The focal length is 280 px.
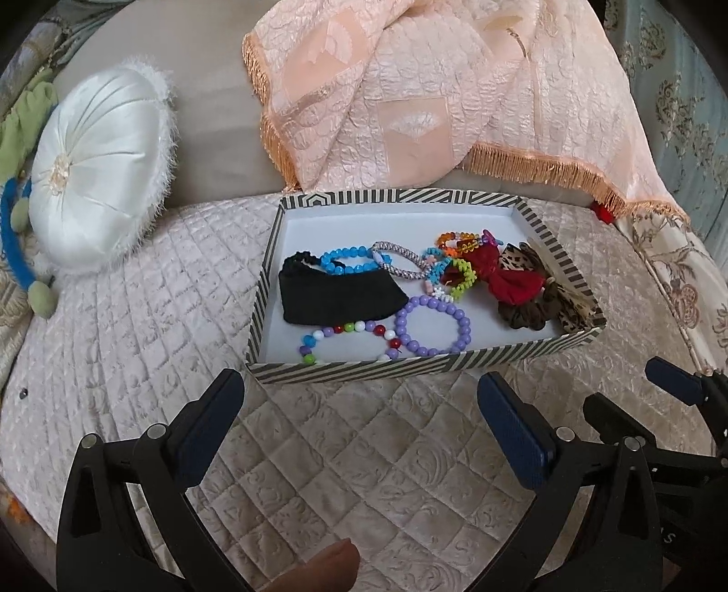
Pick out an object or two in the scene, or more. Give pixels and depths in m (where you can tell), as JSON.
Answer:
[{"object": "leopard-print bow", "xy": [568, 305], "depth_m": 0.225}, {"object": "striped box", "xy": [409, 364], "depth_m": 0.194}, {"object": "black headband", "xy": [337, 296], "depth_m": 0.225}, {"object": "blue bead bracelet", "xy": [351, 262]}, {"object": "multicolour bead bracelet", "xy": [346, 335]}, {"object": "brown scrunchie", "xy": [527, 314], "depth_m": 0.226}]

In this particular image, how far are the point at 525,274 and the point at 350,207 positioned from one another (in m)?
0.22

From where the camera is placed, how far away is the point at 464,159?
1.219 feet

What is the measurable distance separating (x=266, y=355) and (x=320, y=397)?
6.0 centimetres

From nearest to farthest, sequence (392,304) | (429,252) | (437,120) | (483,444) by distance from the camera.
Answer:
(483,444), (392,304), (429,252), (437,120)

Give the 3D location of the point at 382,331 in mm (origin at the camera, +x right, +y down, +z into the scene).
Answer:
(19, 28, 237)

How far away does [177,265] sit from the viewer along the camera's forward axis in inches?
12.36

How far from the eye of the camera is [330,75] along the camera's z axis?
0.29 m

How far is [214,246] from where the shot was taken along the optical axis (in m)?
0.34

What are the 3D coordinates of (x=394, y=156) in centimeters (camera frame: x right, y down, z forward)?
(5.0, -21.0, 37.5)

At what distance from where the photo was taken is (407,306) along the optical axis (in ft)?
0.82

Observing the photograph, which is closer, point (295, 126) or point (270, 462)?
point (270, 462)

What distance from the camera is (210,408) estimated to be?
0.07 metres

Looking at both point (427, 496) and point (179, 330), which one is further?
point (179, 330)

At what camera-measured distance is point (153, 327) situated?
0.25 metres

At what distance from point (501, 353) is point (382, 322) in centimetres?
10.6

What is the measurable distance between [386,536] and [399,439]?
73mm

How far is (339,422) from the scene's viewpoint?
0.19 meters
